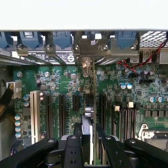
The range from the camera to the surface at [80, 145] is 94 millimeters.
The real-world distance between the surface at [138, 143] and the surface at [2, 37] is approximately 117 millimeters.
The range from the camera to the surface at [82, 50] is 100 millimeters.
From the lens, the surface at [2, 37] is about 83 millimeters away.
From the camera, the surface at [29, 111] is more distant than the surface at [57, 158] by 110 millimeters.
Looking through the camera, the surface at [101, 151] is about 104 millimeters away.
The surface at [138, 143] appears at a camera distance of 101 millimeters.
